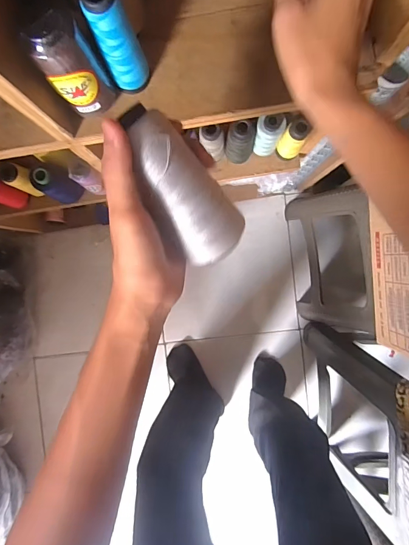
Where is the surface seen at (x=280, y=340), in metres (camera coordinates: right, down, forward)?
(0.224, 0.199, 1.024)

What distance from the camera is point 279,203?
39.01 inches

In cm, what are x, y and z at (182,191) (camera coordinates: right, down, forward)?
(-1.4, -5.2, 22.0)

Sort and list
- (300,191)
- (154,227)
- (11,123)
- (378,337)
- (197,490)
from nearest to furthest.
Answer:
(154,227)
(11,123)
(378,337)
(197,490)
(300,191)

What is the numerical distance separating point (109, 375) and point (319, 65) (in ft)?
0.854

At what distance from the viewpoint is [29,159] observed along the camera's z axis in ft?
1.766

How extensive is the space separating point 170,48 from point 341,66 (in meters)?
0.193

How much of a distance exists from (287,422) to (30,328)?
0.701m

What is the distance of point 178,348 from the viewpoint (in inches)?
39.95

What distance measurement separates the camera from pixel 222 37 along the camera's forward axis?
345mm

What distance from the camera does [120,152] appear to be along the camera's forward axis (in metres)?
0.192

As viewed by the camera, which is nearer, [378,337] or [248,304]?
[378,337]

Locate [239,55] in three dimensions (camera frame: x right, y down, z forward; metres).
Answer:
(0.035, -0.221, 0.344)

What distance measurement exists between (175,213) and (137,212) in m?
0.028

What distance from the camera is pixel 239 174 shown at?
66.4 cm

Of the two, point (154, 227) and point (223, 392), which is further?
point (223, 392)

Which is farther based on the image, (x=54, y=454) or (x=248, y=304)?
(x=248, y=304)

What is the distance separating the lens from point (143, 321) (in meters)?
0.237

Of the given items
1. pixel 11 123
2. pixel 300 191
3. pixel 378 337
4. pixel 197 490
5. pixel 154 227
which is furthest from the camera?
pixel 300 191

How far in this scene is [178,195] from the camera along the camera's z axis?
0.220 metres

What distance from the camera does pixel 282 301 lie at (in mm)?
1021

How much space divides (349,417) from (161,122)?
108.3 centimetres

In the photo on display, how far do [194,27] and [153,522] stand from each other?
2.139 feet
